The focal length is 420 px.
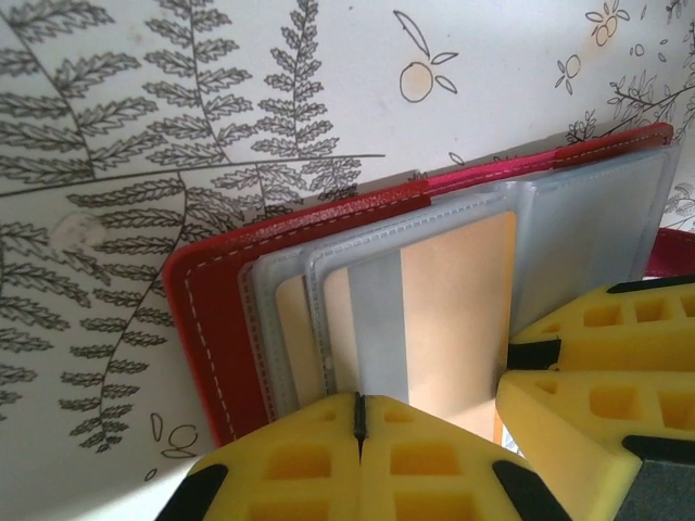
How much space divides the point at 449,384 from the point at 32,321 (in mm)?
91

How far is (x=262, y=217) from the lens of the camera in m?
0.079

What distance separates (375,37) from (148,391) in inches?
3.11

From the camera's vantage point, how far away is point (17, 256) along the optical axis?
0.061 m

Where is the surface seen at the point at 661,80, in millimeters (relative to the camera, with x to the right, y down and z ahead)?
(99, -58, 134)

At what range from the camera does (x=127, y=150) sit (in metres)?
0.064

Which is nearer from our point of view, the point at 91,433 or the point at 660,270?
the point at 91,433

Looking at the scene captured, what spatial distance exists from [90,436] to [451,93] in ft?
0.325

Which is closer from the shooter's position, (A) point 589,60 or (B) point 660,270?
(A) point 589,60

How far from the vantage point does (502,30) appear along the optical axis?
0.307 ft

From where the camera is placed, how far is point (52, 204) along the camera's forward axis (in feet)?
0.201

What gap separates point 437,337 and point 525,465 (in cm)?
4.3

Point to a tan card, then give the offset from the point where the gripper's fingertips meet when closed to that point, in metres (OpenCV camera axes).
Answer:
(456, 315), offset (0.024, -0.021, 0.010)

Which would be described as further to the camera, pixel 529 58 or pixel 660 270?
pixel 660 270

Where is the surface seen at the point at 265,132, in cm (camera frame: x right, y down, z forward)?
(-1.5, -2.3, 7.4)

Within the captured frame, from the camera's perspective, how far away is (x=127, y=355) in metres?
0.075

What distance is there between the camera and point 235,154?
2.86 inches

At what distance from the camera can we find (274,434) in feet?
0.237
